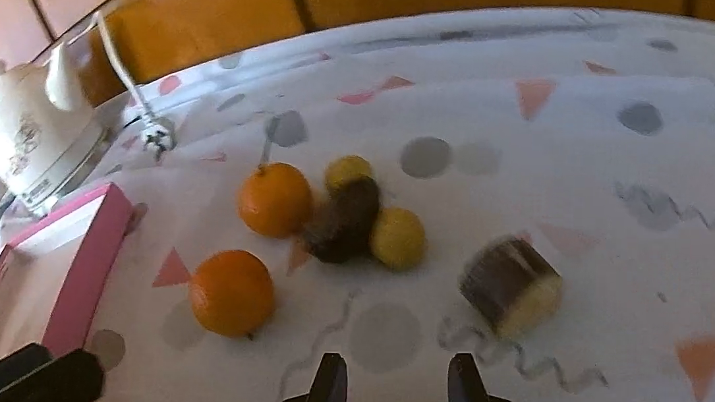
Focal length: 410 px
How far should the jaws open to grab the brown cut chunk seen at <509, 286>? (in cm) Digits only. Answer: 3
